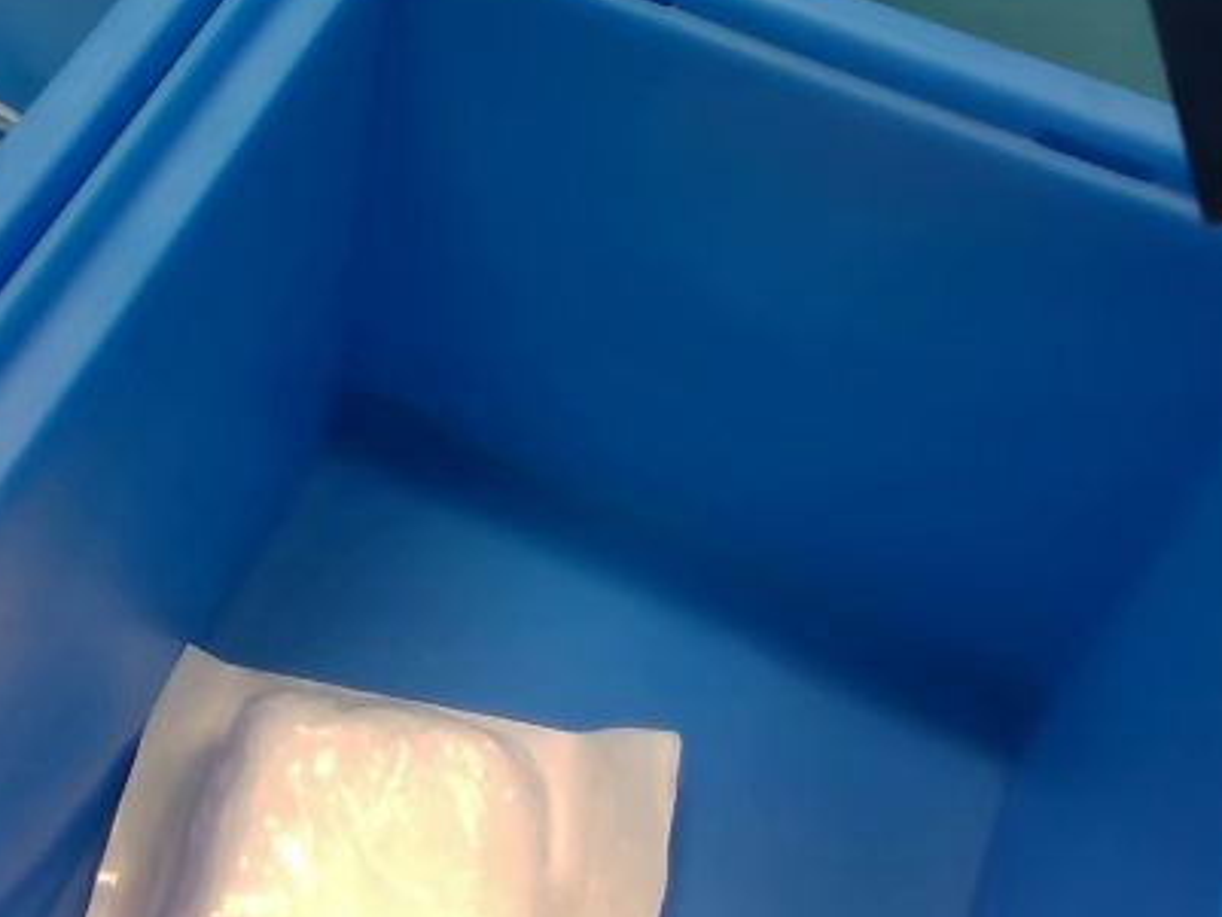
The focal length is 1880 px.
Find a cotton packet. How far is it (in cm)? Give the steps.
Position in the image: (287, 805)
Opposite edges: (126, 789), (674, 789)
Apparent size = 674 − 126 = 548 px
Actual size ≈ 8.4 cm
Depth = focal length × actual size / apparent size = 1880 × 8.4 / 548 = 28.8 cm
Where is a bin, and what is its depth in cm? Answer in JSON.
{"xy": [577, 321], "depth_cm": 30.0}
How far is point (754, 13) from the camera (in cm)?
24.1
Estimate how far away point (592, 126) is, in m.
0.265
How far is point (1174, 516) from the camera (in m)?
0.266
